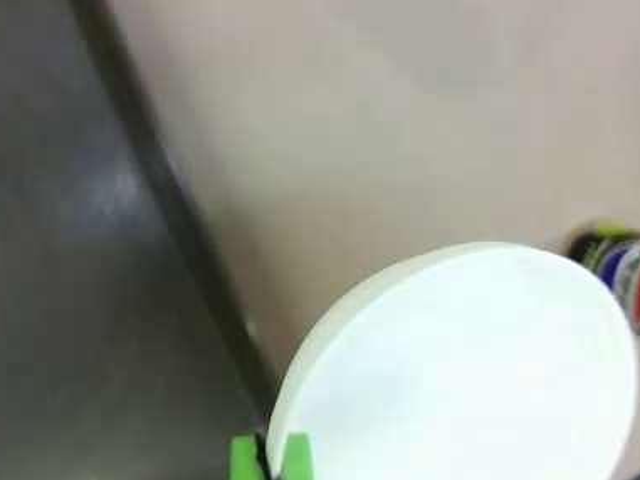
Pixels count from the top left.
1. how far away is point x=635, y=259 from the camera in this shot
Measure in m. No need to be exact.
Around 0.28 metres.
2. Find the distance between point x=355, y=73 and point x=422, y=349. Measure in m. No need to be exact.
Around 0.18 metres.
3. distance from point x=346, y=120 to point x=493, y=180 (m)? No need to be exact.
Best guess: 0.09 metres.
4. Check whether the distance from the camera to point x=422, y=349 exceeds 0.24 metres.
No
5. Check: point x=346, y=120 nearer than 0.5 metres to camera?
Yes
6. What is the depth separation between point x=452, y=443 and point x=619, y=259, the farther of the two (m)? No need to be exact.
About 0.13 metres further away.
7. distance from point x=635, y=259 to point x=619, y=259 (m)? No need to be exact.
Best guess: 0.01 metres.
